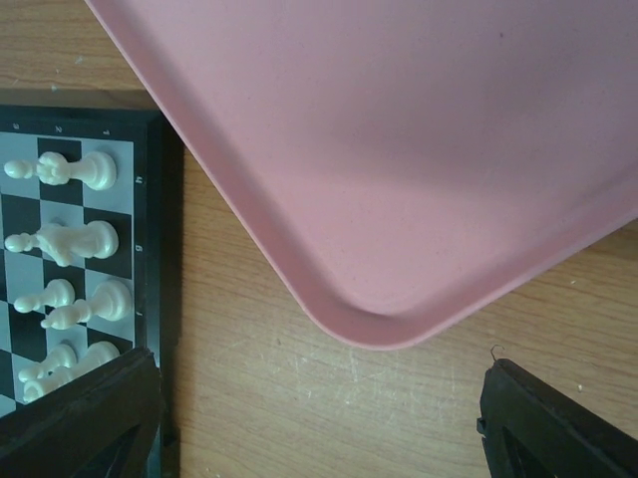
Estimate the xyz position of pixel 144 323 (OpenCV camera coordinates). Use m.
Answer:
(-0.084, 0.041, 0.187)

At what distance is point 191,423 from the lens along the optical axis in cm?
20.6

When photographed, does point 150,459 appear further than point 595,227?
Yes

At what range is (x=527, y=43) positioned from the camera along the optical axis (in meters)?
0.125

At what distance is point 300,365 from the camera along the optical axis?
0.579 ft

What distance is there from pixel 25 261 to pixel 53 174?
0.284ft

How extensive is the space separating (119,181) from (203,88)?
58mm

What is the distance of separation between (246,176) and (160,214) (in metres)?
0.045

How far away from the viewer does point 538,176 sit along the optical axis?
12.9 cm

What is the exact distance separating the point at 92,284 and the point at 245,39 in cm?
13.9

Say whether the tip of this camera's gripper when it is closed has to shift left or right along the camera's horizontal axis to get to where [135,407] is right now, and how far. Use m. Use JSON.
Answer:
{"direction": "left", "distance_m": 0.039}

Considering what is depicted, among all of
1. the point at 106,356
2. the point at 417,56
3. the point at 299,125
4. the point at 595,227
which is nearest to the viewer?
the point at 595,227

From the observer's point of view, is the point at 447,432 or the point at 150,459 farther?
the point at 150,459

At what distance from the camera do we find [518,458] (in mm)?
79

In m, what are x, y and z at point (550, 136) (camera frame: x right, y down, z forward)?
(0.075, -0.033, 0.126)

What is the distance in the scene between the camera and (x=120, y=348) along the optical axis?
0.638 feet

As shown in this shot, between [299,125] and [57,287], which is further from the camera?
[57,287]

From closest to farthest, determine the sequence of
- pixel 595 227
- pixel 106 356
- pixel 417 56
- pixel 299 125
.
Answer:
pixel 595 227 → pixel 417 56 → pixel 299 125 → pixel 106 356

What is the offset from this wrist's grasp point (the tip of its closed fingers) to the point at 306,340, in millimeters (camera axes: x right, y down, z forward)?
(-7, 11, 78)

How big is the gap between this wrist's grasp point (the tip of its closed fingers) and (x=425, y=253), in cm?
7.1

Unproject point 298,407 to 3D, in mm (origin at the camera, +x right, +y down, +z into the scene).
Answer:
(-10, 79, 180)

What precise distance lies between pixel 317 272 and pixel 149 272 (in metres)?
0.080

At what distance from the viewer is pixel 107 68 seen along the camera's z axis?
19.2 centimetres

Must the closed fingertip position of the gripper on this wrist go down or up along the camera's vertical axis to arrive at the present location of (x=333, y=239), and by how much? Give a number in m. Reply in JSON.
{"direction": "up", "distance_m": 0.033}

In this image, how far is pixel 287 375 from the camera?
0.180m

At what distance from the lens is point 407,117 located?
142 mm

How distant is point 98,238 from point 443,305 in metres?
0.152
